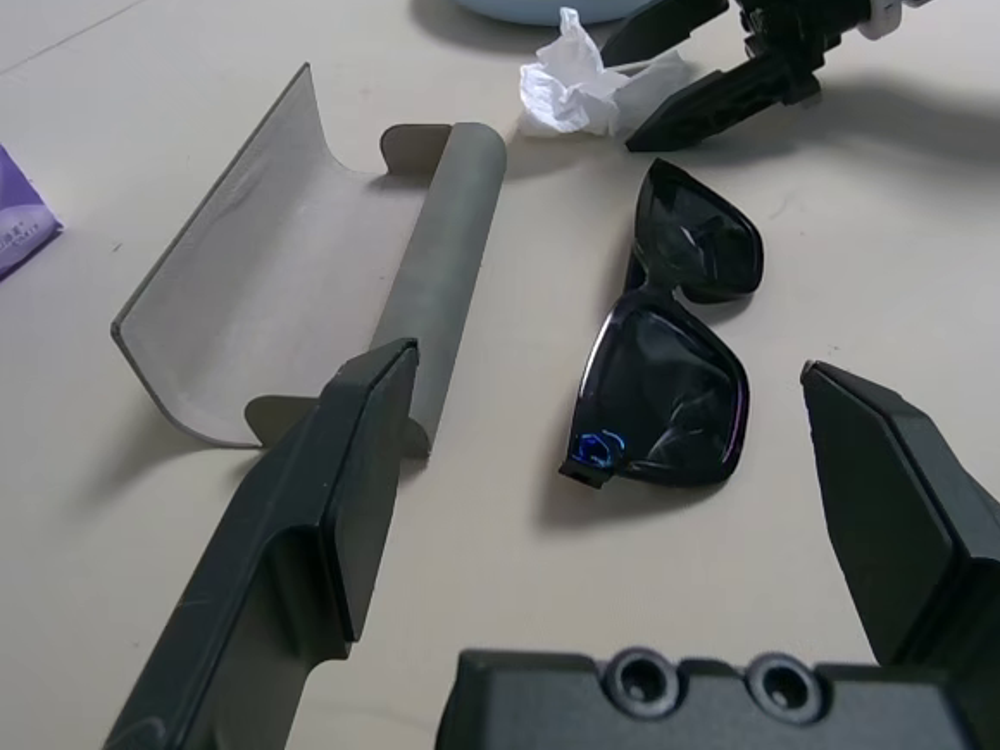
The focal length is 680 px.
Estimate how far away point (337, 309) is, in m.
0.264
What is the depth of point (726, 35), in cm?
39.4
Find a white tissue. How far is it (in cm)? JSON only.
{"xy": [569, 93], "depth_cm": 30.4}
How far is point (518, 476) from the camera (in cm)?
21.1
